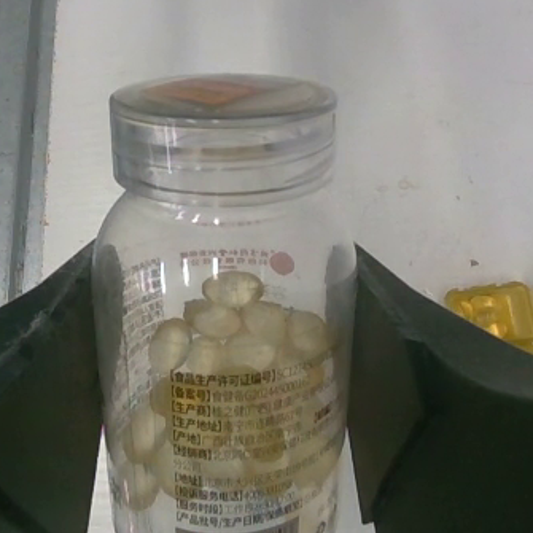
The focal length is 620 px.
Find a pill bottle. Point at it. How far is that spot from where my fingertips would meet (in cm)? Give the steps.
Where the fingertips would meet: pixel (227, 254), depth ≈ 14.9 cm
Pill bottle: pixel (225, 255), depth ≈ 9.6 cm
Forward = object depth - fingertip depth = 9.6 - 14.9 = -5.3 cm
Right of the fingertips ≈ 0.0 cm
Down from the fingertips ≈ -0.6 cm
Distance = sqrt(forward^2 + right^2 + down^2) = sqrt((-5.3)^2 + 0.0^2 + (-0.6)^2) = 5.3 cm
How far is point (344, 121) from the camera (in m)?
0.35
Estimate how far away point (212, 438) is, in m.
0.10
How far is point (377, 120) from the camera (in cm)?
34.7
